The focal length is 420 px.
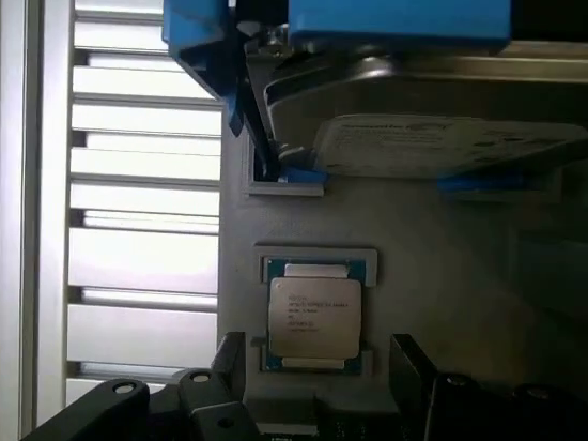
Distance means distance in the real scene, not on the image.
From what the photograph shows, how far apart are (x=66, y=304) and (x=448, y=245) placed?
195 millimetres

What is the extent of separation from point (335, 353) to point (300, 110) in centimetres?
14.2

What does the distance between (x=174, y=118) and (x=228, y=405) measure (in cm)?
15.6

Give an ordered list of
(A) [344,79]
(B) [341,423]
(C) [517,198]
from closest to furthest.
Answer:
(A) [344,79] < (C) [517,198] < (B) [341,423]

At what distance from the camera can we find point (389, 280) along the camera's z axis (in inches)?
8.08

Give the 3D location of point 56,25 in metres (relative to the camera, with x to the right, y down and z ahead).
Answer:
(-0.119, -0.097, 0.206)

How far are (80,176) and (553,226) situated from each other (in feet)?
0.770

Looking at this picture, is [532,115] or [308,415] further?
[308,415]

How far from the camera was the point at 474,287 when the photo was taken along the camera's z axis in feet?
0.675

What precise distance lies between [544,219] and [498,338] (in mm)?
62

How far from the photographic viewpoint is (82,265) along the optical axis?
21.1 cm

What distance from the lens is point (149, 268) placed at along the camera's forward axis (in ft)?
0.694

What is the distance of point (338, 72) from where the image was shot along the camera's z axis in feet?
0.208

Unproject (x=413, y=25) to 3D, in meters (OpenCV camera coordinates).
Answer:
(0.014, -0.022, 0.048)

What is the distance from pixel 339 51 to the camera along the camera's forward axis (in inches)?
2.37

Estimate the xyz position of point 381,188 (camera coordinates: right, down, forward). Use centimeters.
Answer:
(4.2, -1.5, 20.3)

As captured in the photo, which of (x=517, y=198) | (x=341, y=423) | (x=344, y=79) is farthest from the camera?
(x=341, y=423)

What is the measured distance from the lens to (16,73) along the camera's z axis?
20.4cm

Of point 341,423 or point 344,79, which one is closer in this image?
point 344,79

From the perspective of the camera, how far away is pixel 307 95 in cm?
7.1

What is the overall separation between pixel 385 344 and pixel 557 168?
0.353ft

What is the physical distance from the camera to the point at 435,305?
206 mm

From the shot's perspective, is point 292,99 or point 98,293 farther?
point 98,293
